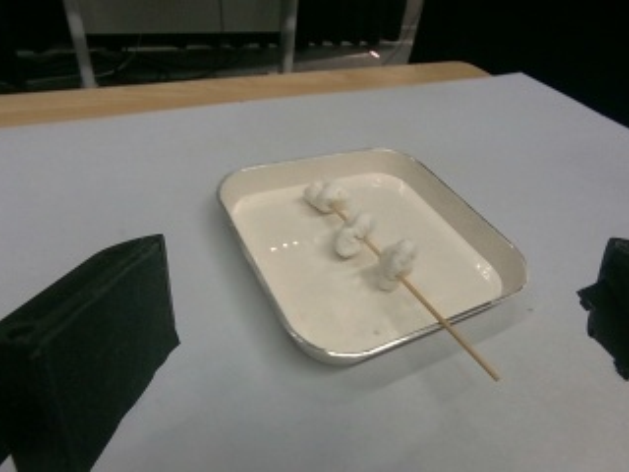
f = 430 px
Let's figure out how wide the white marshmallow at pixel 400,254 is. Approx. 1.7 cm.
Compare the depth of the white marshmallow at pixel 400,254 and the thin wooden skewer at pixel 339,211; which is closer to the camera? The white marshmallow.
From this vantage point, how far off is the shallow cream tray at pixel 346,319? Approx. 21.9 cm.
